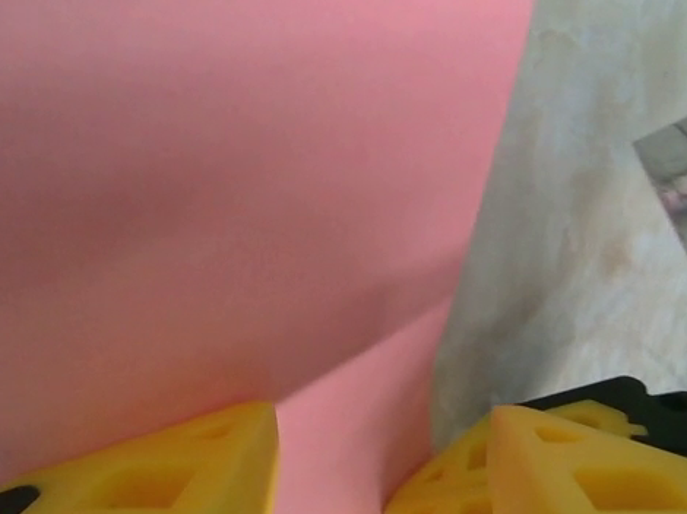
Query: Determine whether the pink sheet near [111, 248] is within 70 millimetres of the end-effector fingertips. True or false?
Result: True.
